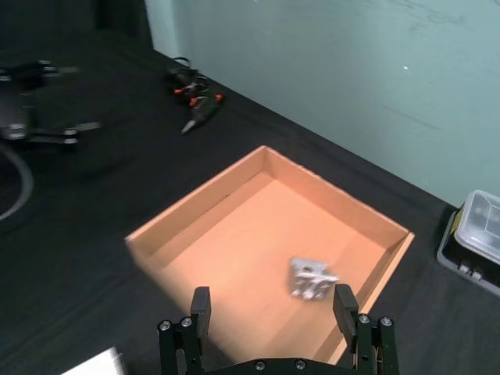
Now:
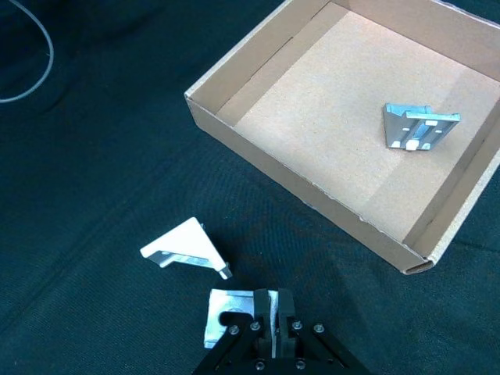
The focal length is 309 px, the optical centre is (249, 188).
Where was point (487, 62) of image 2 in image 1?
[369, 231]
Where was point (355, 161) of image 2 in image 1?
[262, 305]
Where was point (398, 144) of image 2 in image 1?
[296, 294]
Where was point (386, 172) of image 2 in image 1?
[286, 317]
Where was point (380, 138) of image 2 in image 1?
[284, 286]
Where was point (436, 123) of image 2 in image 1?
[321, 280]
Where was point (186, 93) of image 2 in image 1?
[126, 238]
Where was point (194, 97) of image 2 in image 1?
[132, 241]
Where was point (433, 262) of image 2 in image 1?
out of view
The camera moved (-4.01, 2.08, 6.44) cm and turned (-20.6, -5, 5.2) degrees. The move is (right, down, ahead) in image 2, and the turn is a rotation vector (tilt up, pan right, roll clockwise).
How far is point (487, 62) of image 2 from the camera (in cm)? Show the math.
In image 1: (369, 231)
Lens distortion: small
Corrected for the turn = (369, 231) rotated by (20.6, 5, -5.2) degrees = (403, 105)
Shift in x = 403 - 487 = -84 px
Pixels from centre = 403 - 249 = 154 px
Depth = (focal length * move right - pixels from centre * move ahead) / shift = (309 * (-4.01) - 154 * 6.44) / (-84) = (-1239.09 - 991.76) / (-84) = -2230.85 / (-84) = 26.6 cm
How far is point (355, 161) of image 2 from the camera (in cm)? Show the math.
In image 1: (262, 305)
Lens distortion: small
Corrected for the turn = (262, 305) rotated by (20.6, 5, -5.2) degrees = (293, 187)
Shift in x = 293 - 355 = -62 px
Pixels from centre = 293 - 249 = 44 px
Depth = (focal length * move right - pixels from centre * move ahead) / shift = (309 * (-4.01) - 44 * 6.44) / (-62) = (-1239.09 - 283.36) / (-62) = -1522.45 / (-62) = 24.6 cm
